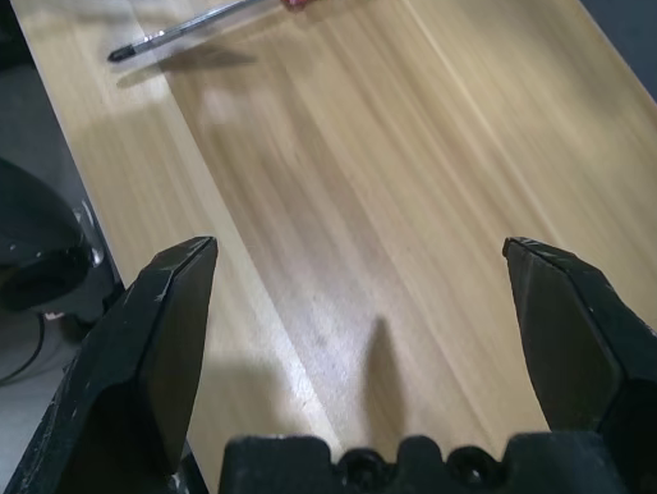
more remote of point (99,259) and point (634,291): point (99,259)
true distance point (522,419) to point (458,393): 3 centimetres
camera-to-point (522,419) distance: 21 centimetres
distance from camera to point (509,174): 25 centimetres
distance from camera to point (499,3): 28 centimetres
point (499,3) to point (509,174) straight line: 11 centimetres
